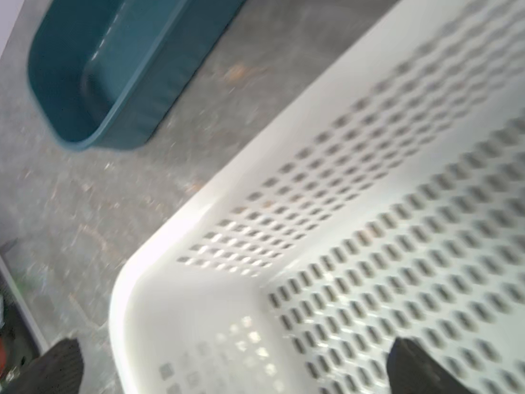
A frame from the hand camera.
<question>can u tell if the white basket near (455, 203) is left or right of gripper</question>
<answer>right</answer>
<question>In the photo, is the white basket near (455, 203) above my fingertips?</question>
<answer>yes</answer>
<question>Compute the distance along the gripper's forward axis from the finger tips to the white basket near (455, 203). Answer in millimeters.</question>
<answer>103</answer>
